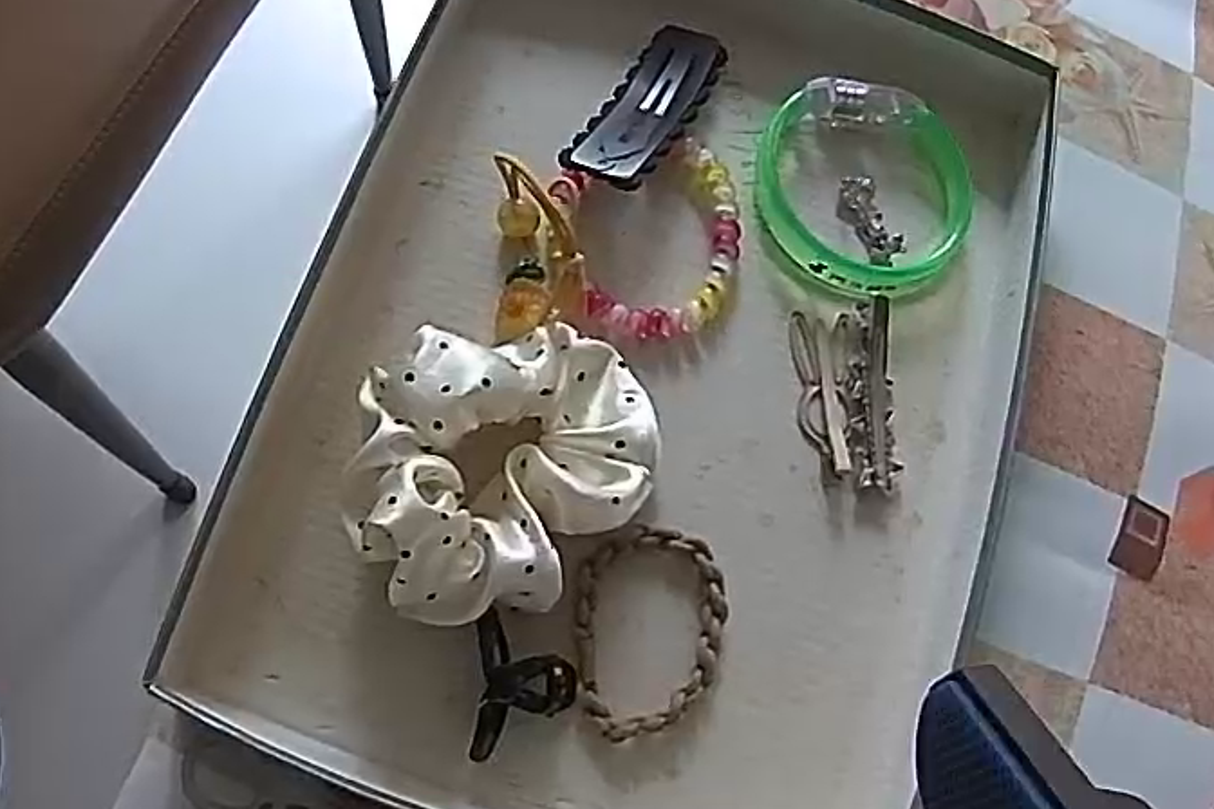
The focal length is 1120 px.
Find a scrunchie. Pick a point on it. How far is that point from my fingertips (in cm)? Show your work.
Where the fingertips would meet: pixel (455, 645), depth ≈ 13.1 cm
Scrunchie: pixel (459, 549), depth ≈ 28.9 cm
Ahead = object depth - fingertip depth = 28.9 - 13.1 = 15.8 cm
Right of the fingertips ≈ 0.1 cm
Down from the fingertips ≈ 1.6 cm
Straight-line distance = √(ahead² + right² + down²) = √(15.8² + 0.1² + 1.6²) = 15.9 cm
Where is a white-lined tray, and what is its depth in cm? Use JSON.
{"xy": [781, 802], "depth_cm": 29.9}
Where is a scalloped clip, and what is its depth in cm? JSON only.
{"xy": [660, 92], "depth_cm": 36.4}
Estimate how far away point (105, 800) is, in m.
0.852
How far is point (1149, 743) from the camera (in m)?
0.299
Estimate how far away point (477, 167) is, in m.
0.368
